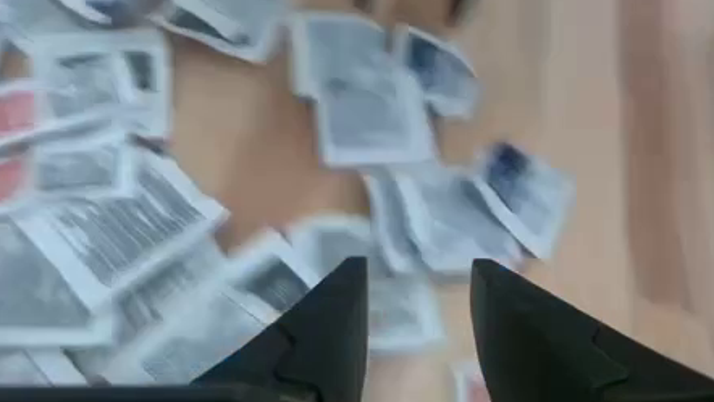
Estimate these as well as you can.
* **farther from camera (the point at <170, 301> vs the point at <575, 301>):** the point at <575, 301>
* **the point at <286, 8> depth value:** 258 mm
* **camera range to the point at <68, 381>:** 162 mm
